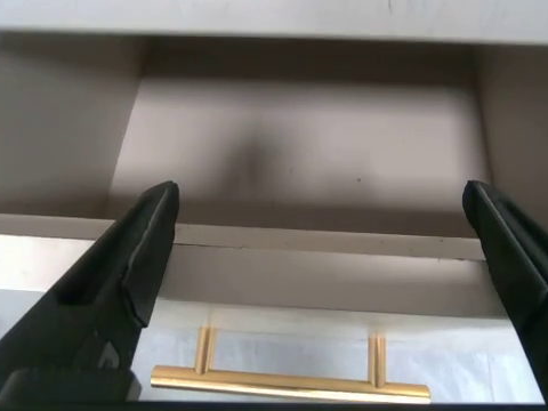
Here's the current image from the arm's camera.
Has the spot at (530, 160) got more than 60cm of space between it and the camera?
No.
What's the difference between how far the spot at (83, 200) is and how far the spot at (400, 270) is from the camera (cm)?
Approx. 15.6cm.
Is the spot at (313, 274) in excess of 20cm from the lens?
No.
